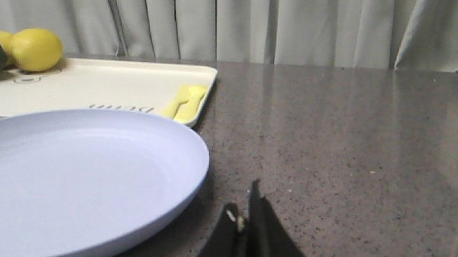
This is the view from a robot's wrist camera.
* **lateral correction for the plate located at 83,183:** left
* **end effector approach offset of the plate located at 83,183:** 0.186 metres
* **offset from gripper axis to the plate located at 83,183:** left by 0.130 metres, then down by 0.087 metres
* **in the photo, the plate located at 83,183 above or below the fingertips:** above
